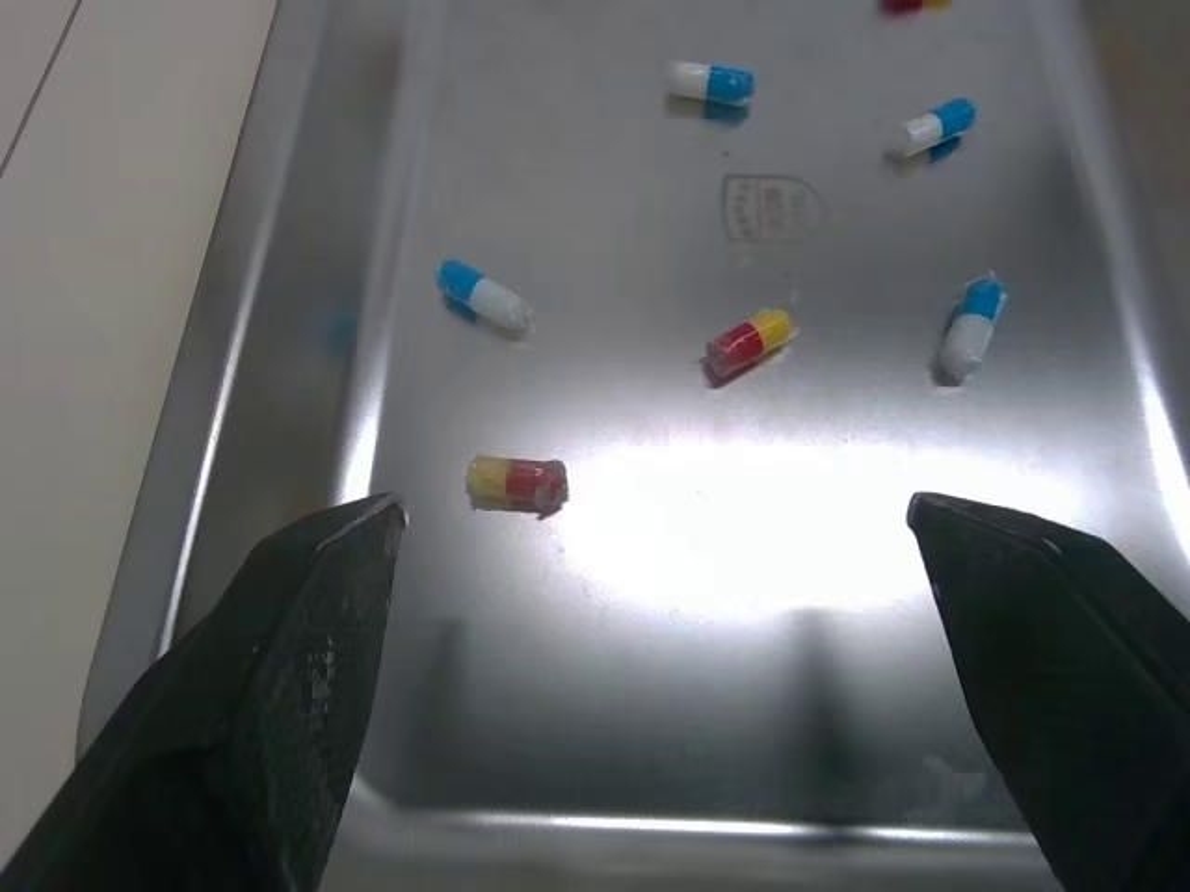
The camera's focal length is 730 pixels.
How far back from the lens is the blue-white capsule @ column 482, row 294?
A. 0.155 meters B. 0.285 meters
A. 0.155 meters
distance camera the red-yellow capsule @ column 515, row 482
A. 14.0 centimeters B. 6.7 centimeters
A. 14.0 centimeters
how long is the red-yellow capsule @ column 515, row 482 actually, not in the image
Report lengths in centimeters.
2.0 centimeters
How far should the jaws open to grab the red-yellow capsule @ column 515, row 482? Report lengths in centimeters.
1.0 centimeters
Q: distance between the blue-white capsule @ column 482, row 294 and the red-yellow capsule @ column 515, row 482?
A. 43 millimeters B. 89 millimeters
A. 43 millimeters
